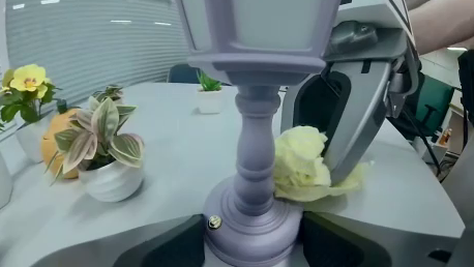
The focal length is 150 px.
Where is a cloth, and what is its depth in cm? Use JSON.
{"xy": [304, 166], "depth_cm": 9.0}
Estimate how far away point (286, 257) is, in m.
0.09
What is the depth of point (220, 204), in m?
0.10
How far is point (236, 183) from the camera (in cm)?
8.0
